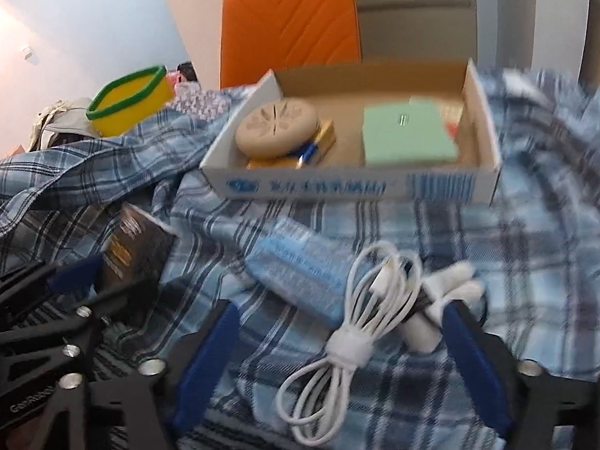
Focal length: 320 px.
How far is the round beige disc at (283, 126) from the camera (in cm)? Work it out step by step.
True span: about 7.8 cm
Opposite edges: (235, 141), (317, 117)
Span in pixels = sqrt((317 - 235)^2 + (141 - 117)^2) = 85 px
Distance = focal length * true span / span in pixels = 320 * 7.8 / 85 = 29.4 cm
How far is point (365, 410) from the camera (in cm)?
14.4
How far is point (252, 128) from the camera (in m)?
0.28
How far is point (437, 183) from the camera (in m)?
0.21
